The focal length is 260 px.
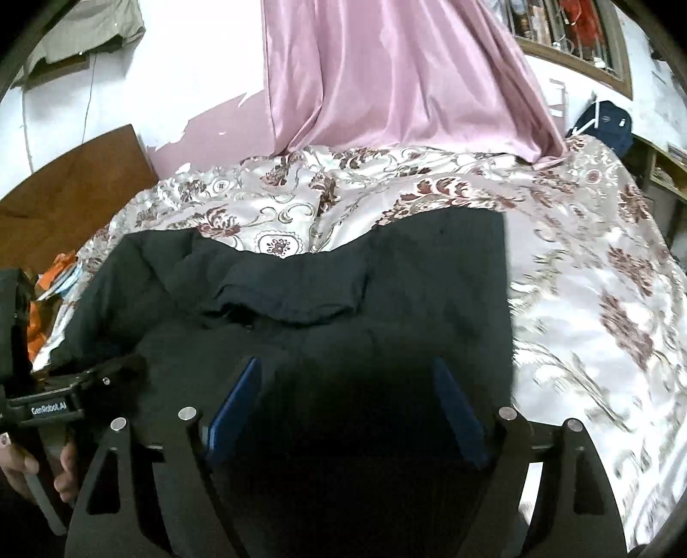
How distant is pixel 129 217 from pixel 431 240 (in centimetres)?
120.7

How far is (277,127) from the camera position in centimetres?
82.6

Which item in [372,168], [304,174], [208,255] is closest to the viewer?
[208,255]

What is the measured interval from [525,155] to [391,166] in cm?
48.1

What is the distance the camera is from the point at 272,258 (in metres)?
0.270

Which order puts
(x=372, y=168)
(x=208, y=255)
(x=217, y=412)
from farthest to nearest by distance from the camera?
(x=372, y=168), (x=208, y=255), (x=217, y=412)

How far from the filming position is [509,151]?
0.665 metres

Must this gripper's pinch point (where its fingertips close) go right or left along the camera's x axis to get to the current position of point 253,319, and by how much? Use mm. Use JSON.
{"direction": "left", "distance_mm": 85}

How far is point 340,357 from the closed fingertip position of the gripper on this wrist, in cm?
3.4

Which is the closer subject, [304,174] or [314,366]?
[314,366]

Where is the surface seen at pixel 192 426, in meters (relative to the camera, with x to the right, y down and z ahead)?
(-0.048, 0.043, 0.065)

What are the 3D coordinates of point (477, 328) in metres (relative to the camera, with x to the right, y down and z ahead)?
(0.078, 0.023, 0.142)

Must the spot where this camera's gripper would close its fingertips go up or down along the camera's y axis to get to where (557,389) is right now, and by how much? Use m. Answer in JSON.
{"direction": "down", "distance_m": 0.029}

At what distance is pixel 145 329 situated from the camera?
216 millimetres

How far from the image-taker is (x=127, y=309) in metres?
0.224

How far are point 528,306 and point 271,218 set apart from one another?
392mm

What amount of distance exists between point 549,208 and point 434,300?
0.417 meters

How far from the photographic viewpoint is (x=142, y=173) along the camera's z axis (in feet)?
3.266

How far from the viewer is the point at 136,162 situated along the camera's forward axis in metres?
0.942

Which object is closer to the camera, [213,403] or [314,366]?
[213,403]

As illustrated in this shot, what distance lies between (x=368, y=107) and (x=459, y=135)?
0.348 m

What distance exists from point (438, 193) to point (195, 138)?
1260 mm

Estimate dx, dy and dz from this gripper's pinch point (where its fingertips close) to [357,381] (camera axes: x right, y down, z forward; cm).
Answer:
(0.6, 1.6, 1.7)

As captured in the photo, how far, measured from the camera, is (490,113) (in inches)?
26.27

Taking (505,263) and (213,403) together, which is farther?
(505,263)

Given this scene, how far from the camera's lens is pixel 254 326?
0.740 feet

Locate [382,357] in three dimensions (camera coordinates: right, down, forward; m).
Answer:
(0.023, 0.041, 0.155)
